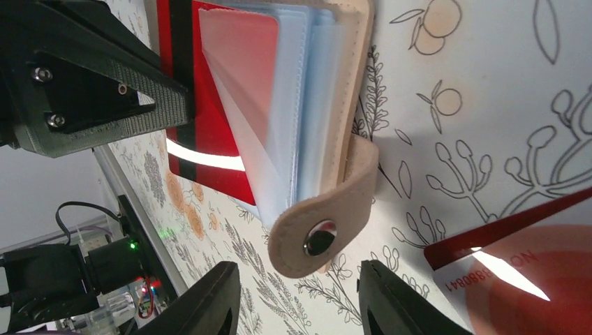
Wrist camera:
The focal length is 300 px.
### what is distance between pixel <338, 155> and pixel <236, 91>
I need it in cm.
5.0 centimeters

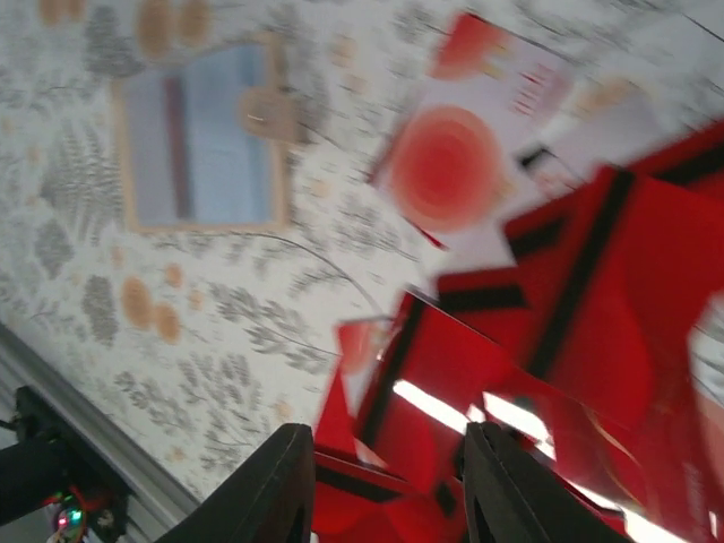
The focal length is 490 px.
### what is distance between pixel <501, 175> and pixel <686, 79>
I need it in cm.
6.9 centimeters

